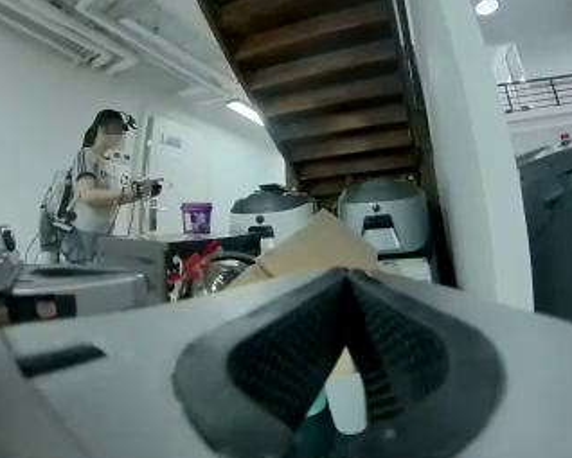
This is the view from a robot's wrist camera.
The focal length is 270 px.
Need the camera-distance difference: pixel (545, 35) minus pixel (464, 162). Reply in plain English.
Roughly 2.49 meters.
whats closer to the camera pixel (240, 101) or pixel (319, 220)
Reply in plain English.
Pixel (319, 220) is closer to the camera.
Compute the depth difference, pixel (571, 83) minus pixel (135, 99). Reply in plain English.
By about 0.79 meters.
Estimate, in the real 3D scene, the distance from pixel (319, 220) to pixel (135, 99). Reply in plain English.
That's roughly 2.57 meters.
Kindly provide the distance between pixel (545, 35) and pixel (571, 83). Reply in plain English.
Roughly 1.35 meters in a straight line.
